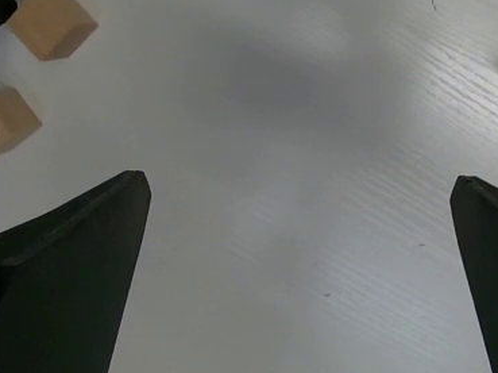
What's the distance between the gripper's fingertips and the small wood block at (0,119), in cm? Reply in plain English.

Measured from the fingertips, the small wood block at (0,119) is 23.7 centimetres away.

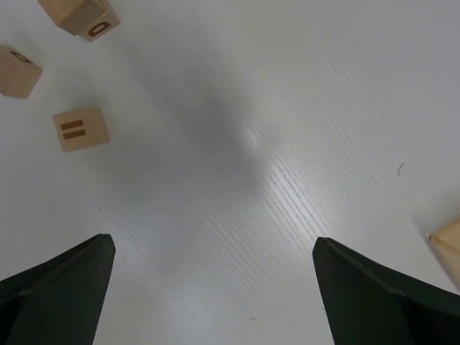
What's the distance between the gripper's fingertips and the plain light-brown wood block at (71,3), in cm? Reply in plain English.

Measured from the fingertips, the plain light-brown wood block at (71,3) is 18.8 centimetres away.

